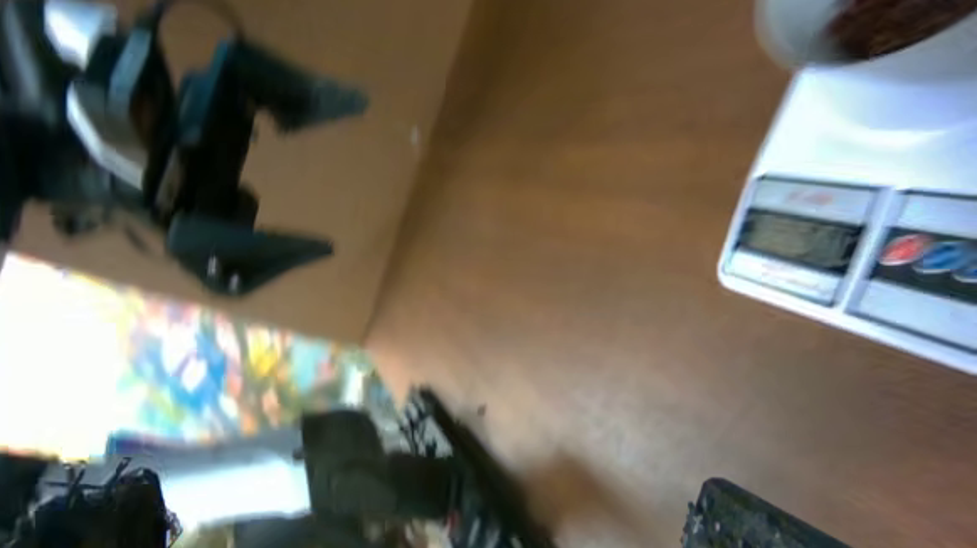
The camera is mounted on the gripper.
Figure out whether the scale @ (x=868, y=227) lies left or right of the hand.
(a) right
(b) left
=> (a) right
